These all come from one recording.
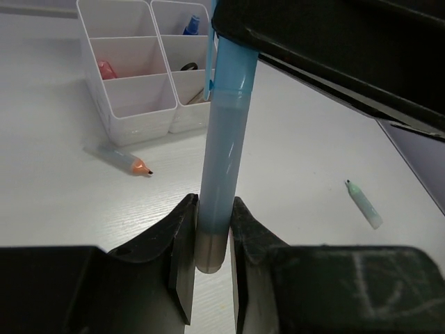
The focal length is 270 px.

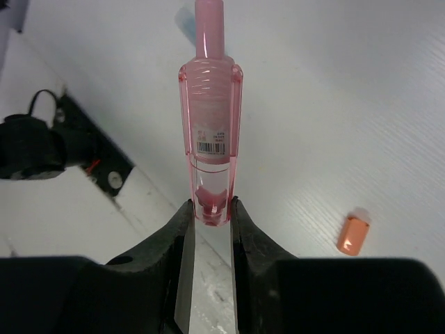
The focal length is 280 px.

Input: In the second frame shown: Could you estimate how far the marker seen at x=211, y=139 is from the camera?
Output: 0.123 metres
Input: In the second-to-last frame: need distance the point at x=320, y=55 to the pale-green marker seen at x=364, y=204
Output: 0.521 metres
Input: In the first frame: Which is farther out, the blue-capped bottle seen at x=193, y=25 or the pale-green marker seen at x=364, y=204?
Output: The pale-green marker
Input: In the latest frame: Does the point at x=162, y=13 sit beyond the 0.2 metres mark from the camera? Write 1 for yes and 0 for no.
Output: 1
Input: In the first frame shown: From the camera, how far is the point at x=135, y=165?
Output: 0.389 metres
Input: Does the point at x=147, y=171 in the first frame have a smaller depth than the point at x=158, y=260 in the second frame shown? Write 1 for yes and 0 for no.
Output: 0
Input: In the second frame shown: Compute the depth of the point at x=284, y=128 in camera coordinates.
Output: 0.317 metres
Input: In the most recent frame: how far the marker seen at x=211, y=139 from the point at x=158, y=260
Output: 0.065 metres
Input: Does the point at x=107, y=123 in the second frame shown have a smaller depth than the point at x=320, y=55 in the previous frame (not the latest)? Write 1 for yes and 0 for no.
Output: 0
